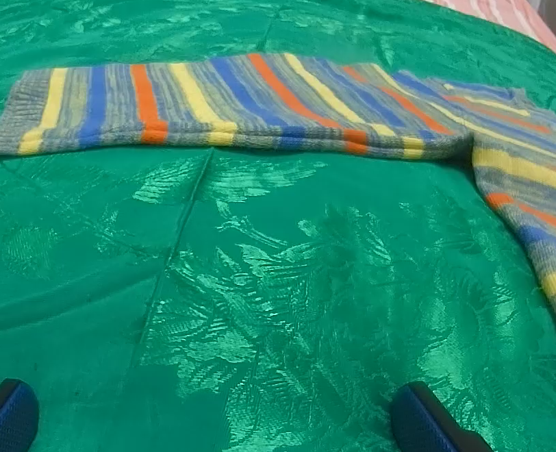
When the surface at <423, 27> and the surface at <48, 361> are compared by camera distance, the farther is the surface at <423, 27>.
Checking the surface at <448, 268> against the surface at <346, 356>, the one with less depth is the surface at <346, 356>.
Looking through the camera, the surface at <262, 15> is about 42 centimeters away.
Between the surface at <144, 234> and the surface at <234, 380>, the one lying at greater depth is the surface at <144, 234>.
